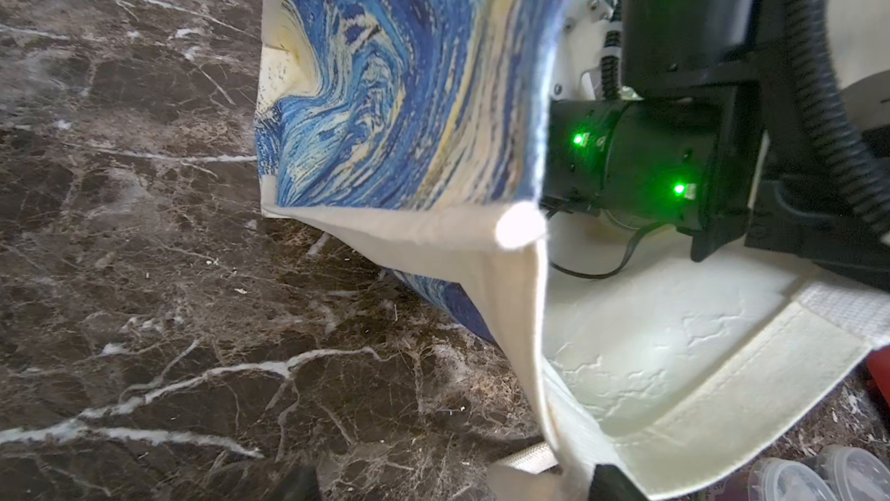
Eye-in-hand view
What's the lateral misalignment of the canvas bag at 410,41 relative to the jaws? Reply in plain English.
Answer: Measured left/right from the fingertips, the canvas bag at 410,41 sits 1.3cm to the left.
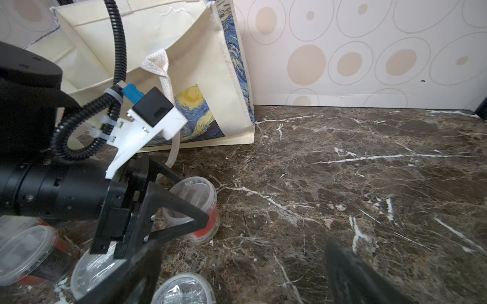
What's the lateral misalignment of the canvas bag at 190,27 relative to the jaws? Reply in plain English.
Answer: Measured left/right from the fingertips, the canvas bag at 190,27 sits 6.8cm to the left.
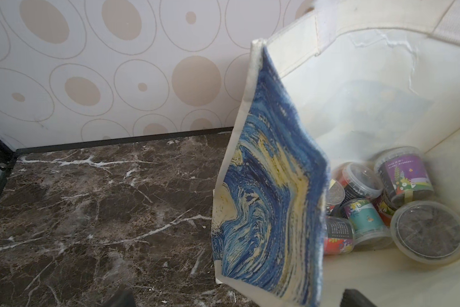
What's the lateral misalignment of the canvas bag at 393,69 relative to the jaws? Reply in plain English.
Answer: Measured left/right from the fingertips, the canvas bag at 393,69 sits 18.7cm to the right.
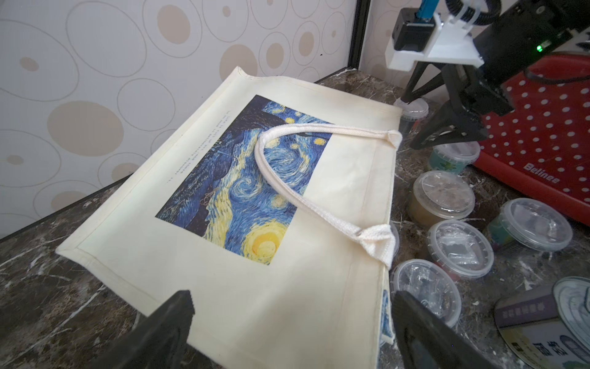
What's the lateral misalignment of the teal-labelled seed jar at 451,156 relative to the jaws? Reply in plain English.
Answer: Measured left/right from the fingertips, the teal-labelled seed jar at 451,156 sits 27.2cm to the right.
